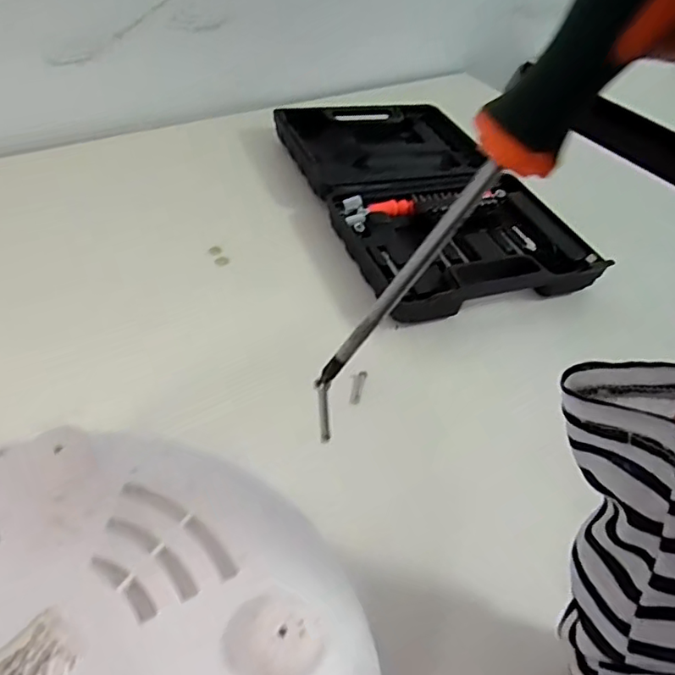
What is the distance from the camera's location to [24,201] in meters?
0.588

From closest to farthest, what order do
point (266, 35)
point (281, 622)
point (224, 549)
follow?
point (281, 622) → point (224, 549) → point (266, 35)

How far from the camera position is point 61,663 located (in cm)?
16.9

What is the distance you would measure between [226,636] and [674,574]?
0.154 meters

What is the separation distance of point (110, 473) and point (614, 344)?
16.74 inches

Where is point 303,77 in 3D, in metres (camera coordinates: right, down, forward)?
(-0.040, -0.308, 0.681)

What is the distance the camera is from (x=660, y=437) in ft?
0.629

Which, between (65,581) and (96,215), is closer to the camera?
(65,581)

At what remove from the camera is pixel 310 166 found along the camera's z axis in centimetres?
57.7

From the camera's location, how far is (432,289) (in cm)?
47.4

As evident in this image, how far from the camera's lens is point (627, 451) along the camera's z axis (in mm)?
207

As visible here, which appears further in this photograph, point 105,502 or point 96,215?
point 96,215

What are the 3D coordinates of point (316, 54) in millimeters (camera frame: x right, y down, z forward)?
(-24, -324, 661)

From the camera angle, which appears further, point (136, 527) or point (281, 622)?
point (136, 527)

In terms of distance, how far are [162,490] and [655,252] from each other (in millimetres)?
381

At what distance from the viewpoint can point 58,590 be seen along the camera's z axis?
0.184 meters

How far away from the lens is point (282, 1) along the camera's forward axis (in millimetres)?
630

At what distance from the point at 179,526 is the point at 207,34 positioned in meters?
0.602

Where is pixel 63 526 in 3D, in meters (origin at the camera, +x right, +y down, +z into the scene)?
(-0.094, 0.065, 0.197)

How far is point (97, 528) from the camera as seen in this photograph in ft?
0.652

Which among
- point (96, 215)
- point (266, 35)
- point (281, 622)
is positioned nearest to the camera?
point (281, 622)

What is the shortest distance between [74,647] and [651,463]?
0.197 m
